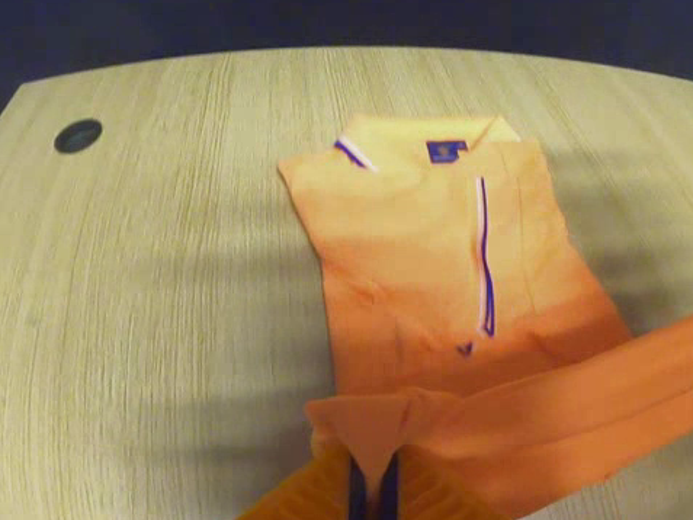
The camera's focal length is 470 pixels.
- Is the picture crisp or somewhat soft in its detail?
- Somewhat soft
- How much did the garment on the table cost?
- The photo doesn't show its price, so I can't tell.
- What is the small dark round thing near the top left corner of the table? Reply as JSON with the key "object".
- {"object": "a dark round disc set in the tabletop, possibly a cable hole cover"}
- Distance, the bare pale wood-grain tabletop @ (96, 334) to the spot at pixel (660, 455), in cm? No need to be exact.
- 44 centimetres
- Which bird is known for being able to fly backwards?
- The hummingbird
